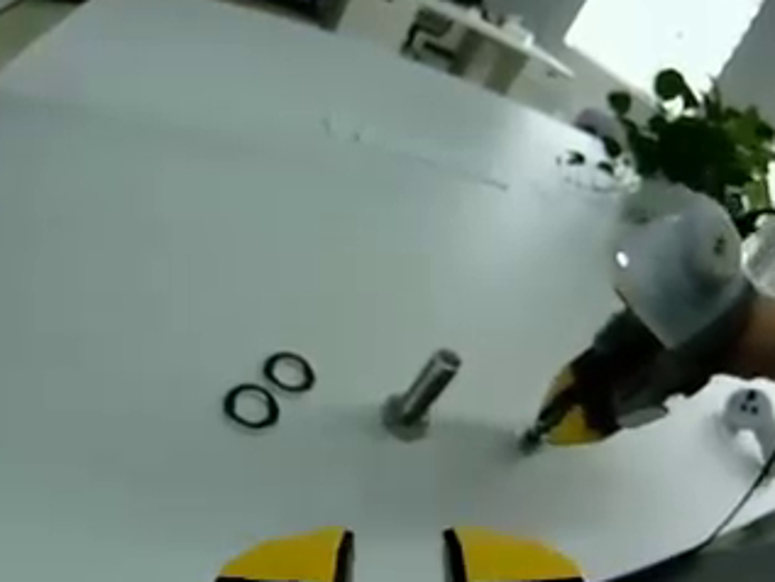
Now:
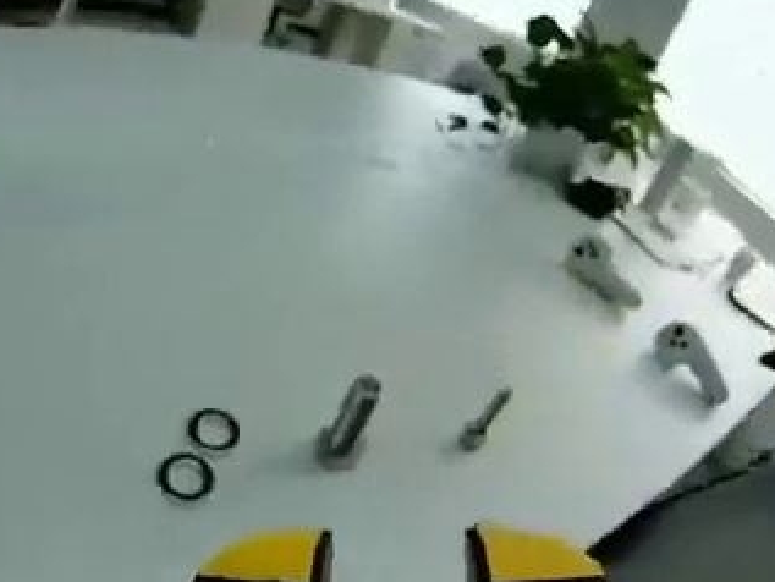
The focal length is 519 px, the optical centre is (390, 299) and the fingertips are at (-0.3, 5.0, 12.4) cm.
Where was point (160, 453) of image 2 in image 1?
[230, 381]
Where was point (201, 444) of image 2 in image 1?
[273, 382]
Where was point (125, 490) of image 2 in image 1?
[190, 405]
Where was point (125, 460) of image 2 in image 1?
[197, 379]
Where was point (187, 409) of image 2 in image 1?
[265, 350]
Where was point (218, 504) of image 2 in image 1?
[279, 438]
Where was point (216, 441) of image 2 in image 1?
[290, 382]
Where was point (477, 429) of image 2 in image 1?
[536, 436]
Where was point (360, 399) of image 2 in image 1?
[438, 371]
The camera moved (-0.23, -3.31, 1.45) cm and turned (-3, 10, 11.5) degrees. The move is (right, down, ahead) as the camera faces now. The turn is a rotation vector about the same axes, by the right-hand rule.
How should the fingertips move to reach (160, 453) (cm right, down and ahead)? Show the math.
In image 1: (230, 381)
Lens distortion: too large to triangulate
Estimated depth ≈ 28.5 cm
Right of the camera ≈ -14.1 cm
Down from the camera ≈ 9.4 cm
Offset = (right, down, depth) - fingertips = (-14.1, 9.4, 28.5) - (-0.3, 5.0, 12.4) = (-13.8, 4.4, 16.1) cm
Between the fingers? no
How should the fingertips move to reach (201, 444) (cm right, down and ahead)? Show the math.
In image 1: (273, 382)
Lens distortion: too large to triangulate
Estimated depth ≈ 30.2 cm
Right of the camera ≈ -11.9 cm
Down from the camera ≈ 9.1 cm
Offset = (right, down, depth) - fingertips = (-11.9, 9.1, 30.2) - (-0.3, 5.0, 12.4) = (-11.6, 4.1, 17.8) cm
Between the fingers? no
